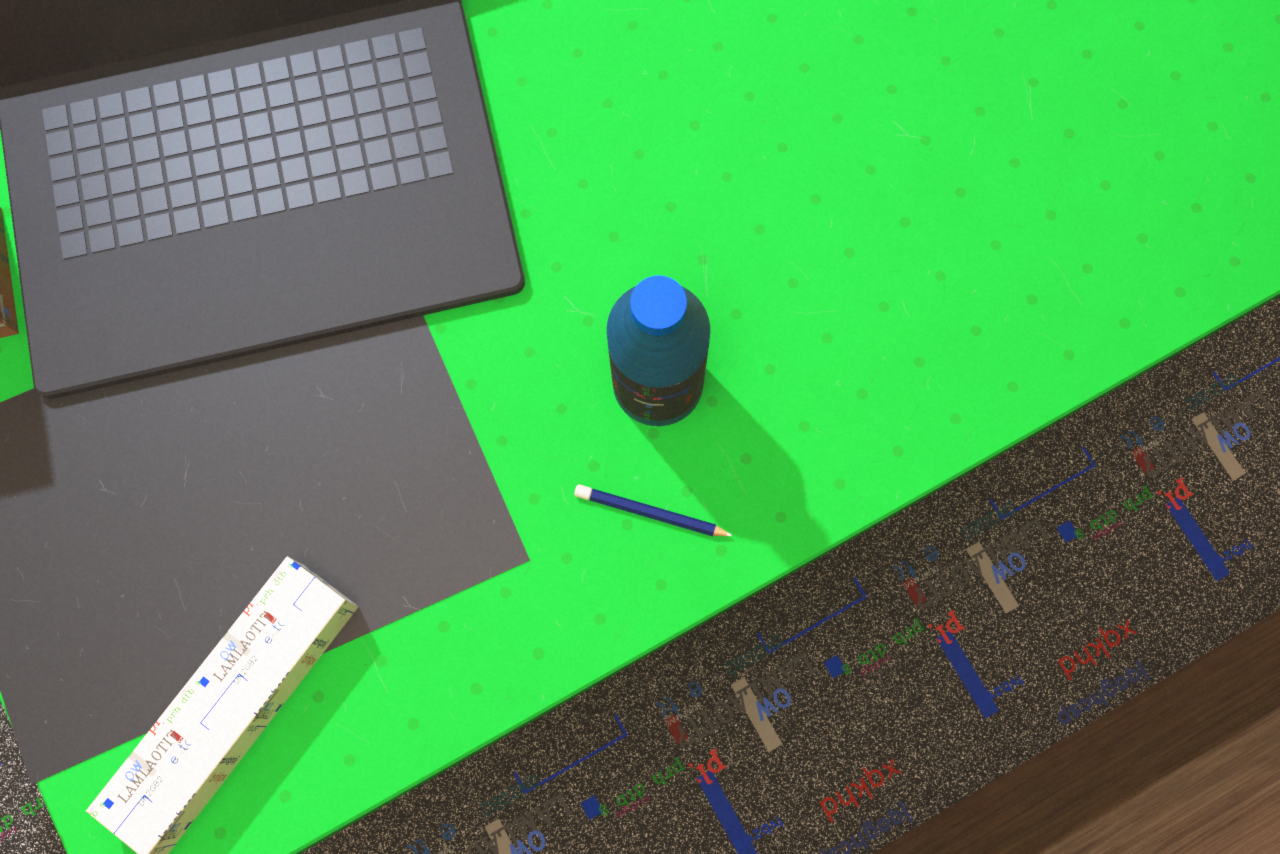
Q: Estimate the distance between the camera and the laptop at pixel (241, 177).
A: 88.4 cm
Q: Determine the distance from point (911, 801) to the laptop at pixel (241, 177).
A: 109.8 cm
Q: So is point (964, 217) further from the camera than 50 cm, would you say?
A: yes
